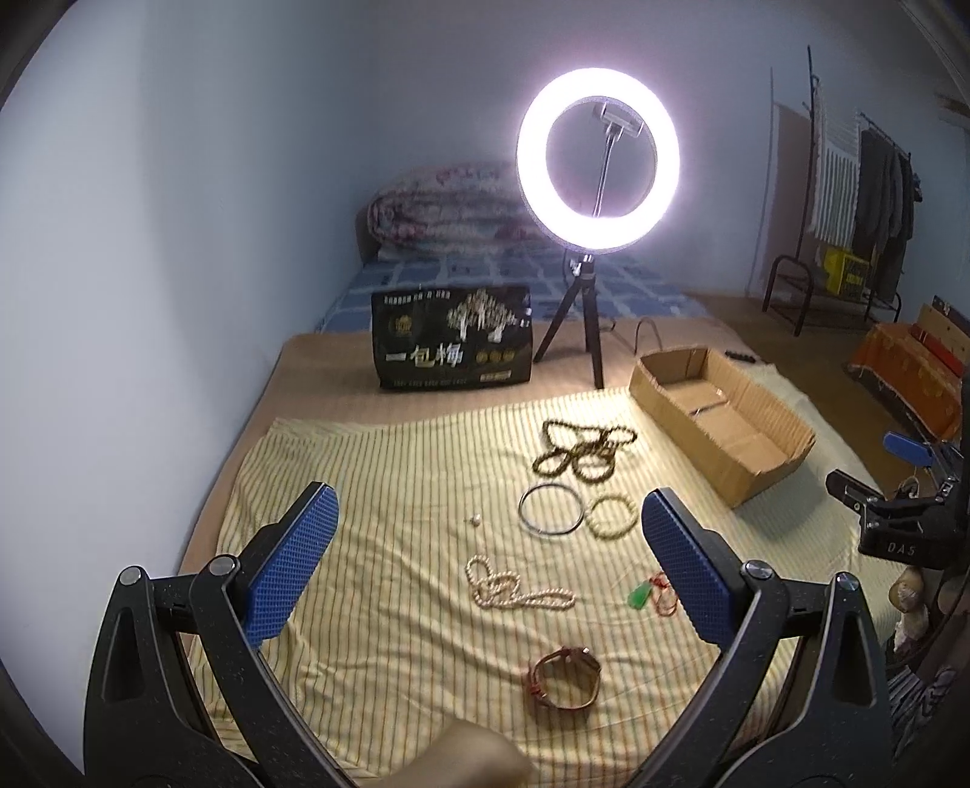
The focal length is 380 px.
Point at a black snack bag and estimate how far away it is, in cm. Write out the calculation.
Location: (436, 337)
Endpoints: (372, 339), (531, 335)
Size in the image = √((531 − 372)² + (339 − 335)²) = 159 px
Real size ≈ 23.3 cm
Depth = focal length × real size / size in the image = 380 × 23.3 / 159 = 55.7 cm
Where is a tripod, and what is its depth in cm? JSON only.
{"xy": [584, 283], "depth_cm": 53.1}
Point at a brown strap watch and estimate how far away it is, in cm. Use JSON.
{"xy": [577, 655], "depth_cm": 23.4}
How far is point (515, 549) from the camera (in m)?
0.339
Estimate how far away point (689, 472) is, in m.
0.405
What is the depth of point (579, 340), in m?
0.705
